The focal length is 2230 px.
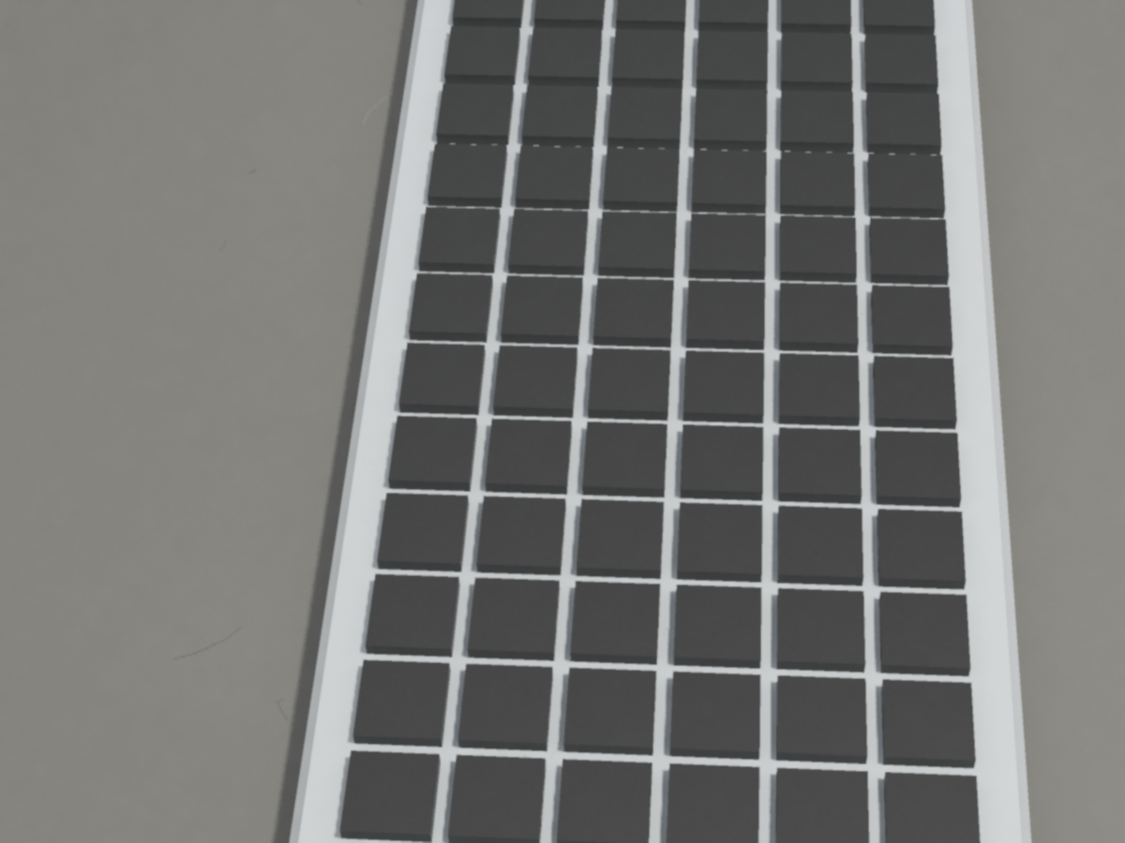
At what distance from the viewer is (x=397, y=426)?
0.44m

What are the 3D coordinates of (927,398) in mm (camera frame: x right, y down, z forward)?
(73, -5, 444)

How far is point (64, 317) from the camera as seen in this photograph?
0.49 m

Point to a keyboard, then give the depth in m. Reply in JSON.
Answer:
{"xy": [676, 441], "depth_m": 0.444}

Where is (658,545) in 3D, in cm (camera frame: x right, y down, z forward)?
(1.8, 2.4, 42.5)

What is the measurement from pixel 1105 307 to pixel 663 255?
9.6 centimetres

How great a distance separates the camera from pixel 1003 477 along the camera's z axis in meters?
0.44

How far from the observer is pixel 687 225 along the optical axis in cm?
47.9

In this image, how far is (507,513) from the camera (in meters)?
0.43

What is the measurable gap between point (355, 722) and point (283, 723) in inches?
1.00

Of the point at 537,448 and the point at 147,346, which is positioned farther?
the point at 147,346

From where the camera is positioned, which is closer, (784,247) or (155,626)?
(155,626)

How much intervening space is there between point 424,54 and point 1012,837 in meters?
0.23

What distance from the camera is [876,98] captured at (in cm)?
49.6

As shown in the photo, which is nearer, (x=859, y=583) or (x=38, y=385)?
(x=859, y=583)

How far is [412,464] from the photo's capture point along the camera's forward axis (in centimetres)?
43.9

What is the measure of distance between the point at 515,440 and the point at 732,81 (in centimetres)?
11.1

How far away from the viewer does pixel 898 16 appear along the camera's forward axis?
51.3cm
